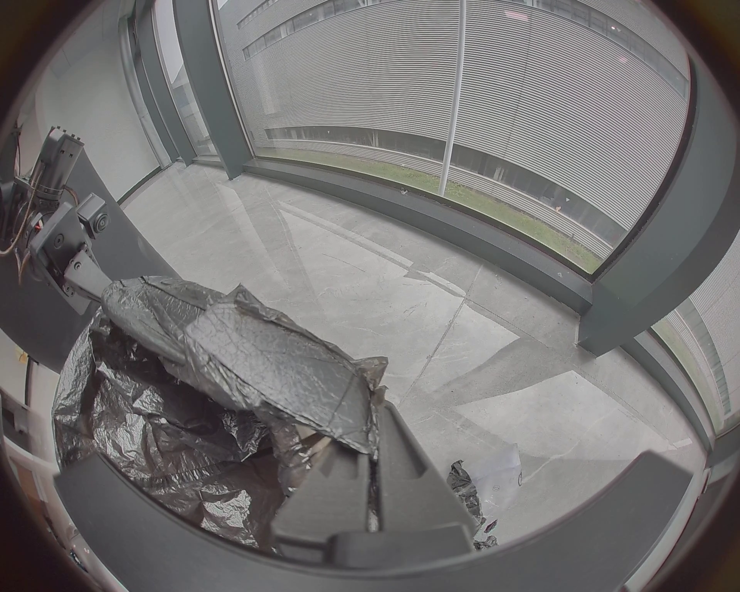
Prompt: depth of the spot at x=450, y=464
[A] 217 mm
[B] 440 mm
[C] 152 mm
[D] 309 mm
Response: A

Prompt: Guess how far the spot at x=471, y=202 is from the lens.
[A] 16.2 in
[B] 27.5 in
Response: A

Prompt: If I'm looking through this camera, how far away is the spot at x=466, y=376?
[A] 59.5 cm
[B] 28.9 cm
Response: B

